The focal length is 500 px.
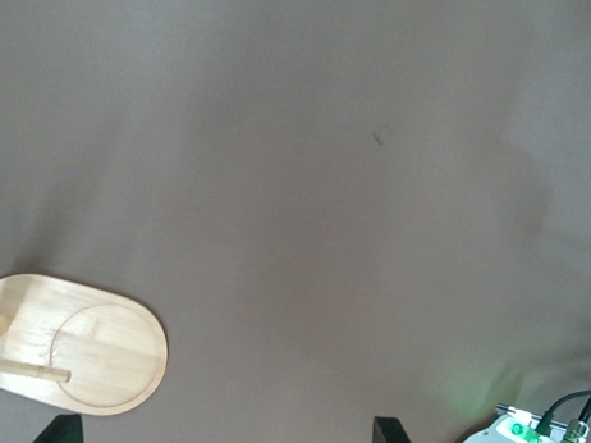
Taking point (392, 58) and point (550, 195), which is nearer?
point (392, 58)

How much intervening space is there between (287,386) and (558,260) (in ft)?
1.449

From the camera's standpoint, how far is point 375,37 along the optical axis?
659 millimetres

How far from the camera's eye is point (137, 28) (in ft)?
1.860

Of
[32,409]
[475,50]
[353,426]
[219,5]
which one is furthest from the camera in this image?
[475,50]

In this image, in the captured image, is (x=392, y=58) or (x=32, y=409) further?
(x=392, y=58)

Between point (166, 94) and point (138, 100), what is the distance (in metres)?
0.033

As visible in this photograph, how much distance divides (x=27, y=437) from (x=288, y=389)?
1.016ft

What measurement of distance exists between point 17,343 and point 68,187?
0.592 feet

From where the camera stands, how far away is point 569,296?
754 mm

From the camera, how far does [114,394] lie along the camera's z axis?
54.0 centimetres

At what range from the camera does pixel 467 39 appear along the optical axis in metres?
0.703

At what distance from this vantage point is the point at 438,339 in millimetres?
684

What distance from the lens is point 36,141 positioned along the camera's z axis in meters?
0.530

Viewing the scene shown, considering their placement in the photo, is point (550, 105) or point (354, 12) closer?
point (354, 12)

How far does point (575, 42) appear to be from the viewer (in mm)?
758

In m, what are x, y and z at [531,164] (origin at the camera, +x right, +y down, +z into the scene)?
(0.333, -0.079, 0.734)

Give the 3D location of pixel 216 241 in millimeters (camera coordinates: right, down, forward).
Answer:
(-95, 24, 590)

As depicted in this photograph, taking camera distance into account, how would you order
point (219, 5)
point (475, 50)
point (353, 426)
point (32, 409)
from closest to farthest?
1. point (32, 409)
2. point (219, 5)
3. point (353, 426)
4. point (475, 50)

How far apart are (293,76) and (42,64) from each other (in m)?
0.287

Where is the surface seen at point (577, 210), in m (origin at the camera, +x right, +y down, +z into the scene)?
(0.413, -0.014, 0.759)

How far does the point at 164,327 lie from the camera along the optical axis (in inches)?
22.34

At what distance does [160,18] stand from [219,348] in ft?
1.285
